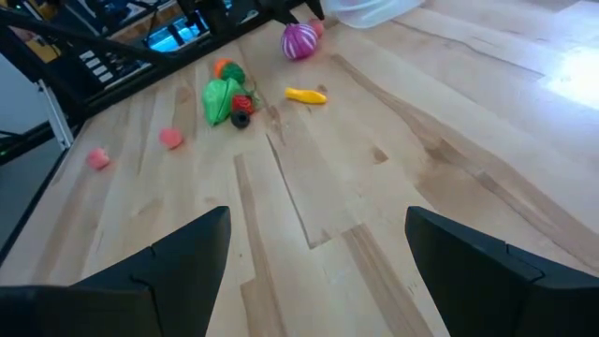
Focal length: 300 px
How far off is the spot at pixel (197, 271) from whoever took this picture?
~72 mm

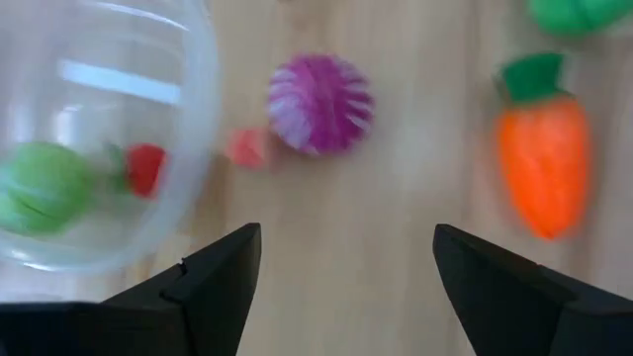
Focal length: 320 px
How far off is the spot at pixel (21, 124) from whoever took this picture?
~212 mm

